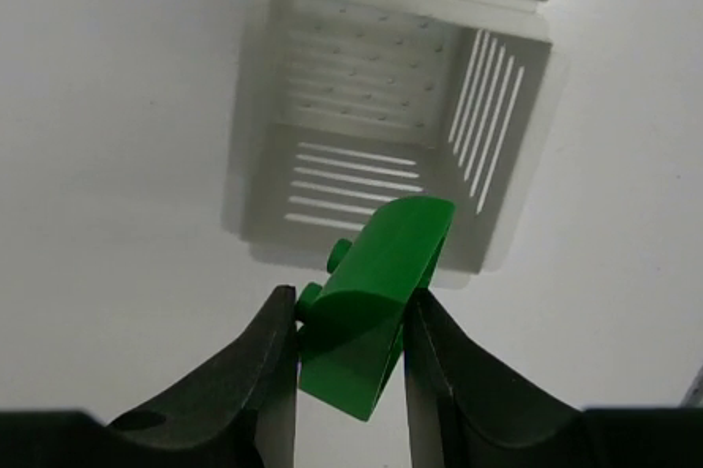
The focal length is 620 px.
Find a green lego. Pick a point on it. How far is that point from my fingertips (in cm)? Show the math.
Where the fingertips would meet: at (352, 297), depth ≈ 14.9 cm
Green lego: at (349, 334), depth ≈ 13.3 cm
Ahead = object depth − fingertip depth = 13.3 − 14.9 = -1.6 cm
Right of the fingertips ≈ 0.0 cm
Down from the fingertips ≈ 0.6 cm
Total distance = √(ahead² + right² + down²) = √((-1.6)² + 0.0² + 0.6²) = 1.7 cm
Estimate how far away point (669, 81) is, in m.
0.28
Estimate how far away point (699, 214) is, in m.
0.31
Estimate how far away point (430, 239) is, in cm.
14.4
